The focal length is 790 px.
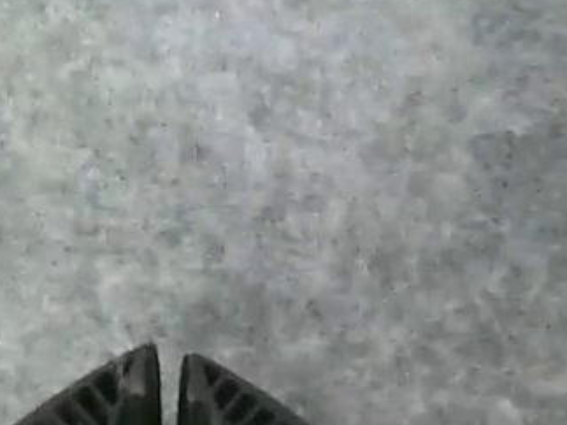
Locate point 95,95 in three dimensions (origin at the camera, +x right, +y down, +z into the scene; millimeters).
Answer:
(-34, -21, 140)

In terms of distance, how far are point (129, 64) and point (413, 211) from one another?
5.7 centimetres

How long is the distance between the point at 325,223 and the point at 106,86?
0.046 meters

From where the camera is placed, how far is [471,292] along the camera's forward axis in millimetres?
141

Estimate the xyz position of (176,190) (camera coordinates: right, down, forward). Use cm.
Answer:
(-1.9, -0.4, 13.9)

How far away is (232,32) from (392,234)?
0.152 ft

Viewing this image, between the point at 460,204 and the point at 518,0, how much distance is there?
4.0 centimetres

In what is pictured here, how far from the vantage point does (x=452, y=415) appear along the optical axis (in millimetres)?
137

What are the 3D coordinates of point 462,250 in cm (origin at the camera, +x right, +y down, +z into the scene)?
(3.2, 0.7, 14.2)

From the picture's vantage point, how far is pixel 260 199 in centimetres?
14.0

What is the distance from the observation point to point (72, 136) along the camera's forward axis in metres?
0.139

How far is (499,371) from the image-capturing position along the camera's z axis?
139mm

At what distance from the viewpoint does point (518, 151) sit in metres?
0.146

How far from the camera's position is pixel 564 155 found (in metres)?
0.147

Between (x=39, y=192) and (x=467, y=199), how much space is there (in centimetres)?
7.6

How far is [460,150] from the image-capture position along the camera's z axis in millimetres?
146

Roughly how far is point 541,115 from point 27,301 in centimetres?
9.7

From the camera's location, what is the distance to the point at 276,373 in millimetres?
136
